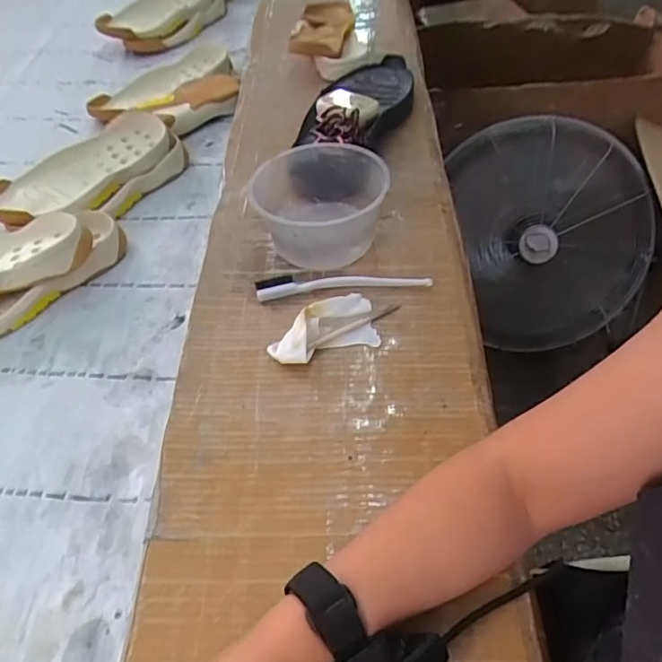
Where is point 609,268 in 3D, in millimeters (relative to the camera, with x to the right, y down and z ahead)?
(632, -141, 1268)

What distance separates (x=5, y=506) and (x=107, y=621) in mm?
143

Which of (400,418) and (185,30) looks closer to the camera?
(400,418)

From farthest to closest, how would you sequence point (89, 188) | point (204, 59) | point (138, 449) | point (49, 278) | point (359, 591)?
point (204, 59) > point (89, 188) > point (49, 278) > point (138, 449) > point (359, 591)

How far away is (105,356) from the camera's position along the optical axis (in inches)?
22.20

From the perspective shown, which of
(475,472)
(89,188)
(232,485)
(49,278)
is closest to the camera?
(475,472)

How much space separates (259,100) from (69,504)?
2.073 ft

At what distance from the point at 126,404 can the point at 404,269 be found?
0.978 ft

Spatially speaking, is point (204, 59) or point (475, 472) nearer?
point (475, 472)

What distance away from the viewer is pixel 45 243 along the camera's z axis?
0.620 m

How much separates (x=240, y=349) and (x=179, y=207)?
30.7 cm

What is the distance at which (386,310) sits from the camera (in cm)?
53.0

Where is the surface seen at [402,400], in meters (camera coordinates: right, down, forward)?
(0.059, 0.058, 0.466)

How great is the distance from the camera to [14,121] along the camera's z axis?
0.890 metres

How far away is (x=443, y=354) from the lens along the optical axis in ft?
1.622

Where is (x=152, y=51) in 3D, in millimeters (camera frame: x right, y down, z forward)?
(-348, -547, 1093)

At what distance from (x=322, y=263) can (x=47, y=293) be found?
31.0cm

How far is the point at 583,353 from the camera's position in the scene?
1272mm

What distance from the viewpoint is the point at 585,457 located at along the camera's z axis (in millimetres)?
303

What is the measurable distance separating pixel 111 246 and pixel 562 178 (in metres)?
0.954

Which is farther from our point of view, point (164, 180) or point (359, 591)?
point (164, 180)

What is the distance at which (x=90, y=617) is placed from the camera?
0.398m

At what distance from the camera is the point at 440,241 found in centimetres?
59.8
